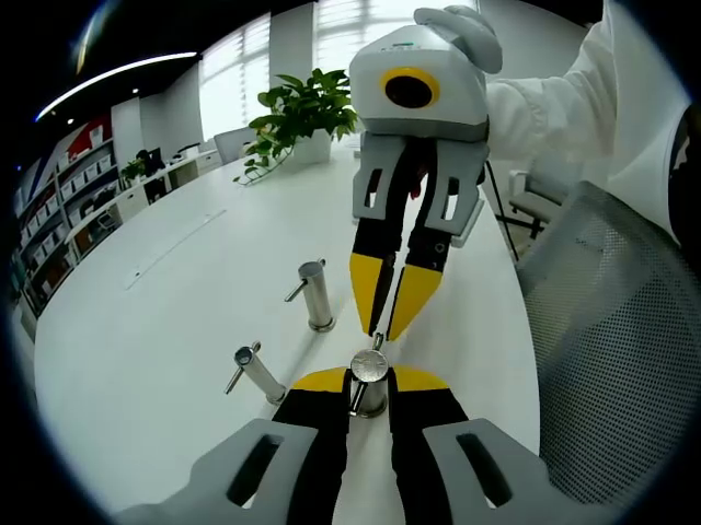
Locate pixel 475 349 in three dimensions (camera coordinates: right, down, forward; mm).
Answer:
(100, 74, 184)

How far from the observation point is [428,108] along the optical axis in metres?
0.094

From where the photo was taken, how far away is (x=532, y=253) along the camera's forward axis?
25.3cm

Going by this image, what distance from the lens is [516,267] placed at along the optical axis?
279 mm

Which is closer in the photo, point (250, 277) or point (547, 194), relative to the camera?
point (250, 277)

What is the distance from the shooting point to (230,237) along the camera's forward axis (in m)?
0.347

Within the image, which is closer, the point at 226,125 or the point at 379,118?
the point at 379,118

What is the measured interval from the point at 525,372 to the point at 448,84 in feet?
0.730

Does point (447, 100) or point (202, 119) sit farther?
point (202, 119)

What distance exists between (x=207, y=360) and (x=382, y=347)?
166mm

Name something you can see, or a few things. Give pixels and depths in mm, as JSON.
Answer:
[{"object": "potted plant", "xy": [306, 108], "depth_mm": 587}]

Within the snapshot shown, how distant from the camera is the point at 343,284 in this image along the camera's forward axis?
0.255 meters

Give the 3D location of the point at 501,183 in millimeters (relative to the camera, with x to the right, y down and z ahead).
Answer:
(1337, -830, 1902)

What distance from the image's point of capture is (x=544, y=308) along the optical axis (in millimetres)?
205

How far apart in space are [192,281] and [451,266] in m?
0.351

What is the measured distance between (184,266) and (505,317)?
0.443 m

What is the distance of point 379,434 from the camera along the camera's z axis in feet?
0.430

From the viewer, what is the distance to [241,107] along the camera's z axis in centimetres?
231.3
